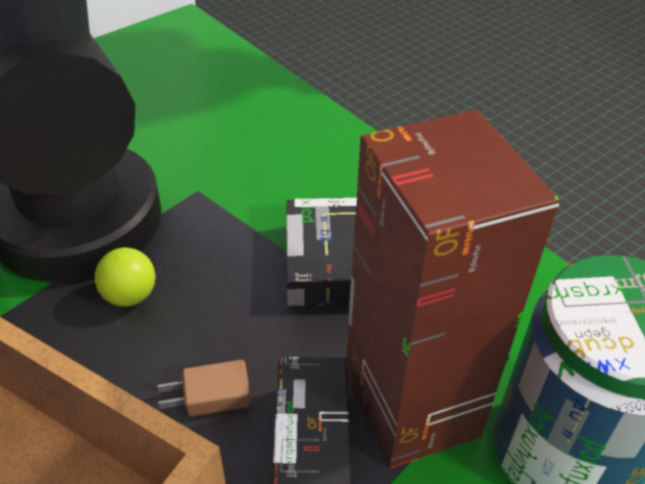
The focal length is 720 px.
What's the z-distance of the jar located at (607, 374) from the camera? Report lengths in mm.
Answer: 334 mm
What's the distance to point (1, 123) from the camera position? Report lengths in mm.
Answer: 439 mm
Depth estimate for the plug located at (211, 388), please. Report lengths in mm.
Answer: 460 mm
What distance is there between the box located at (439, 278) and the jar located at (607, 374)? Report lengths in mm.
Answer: 91 mm
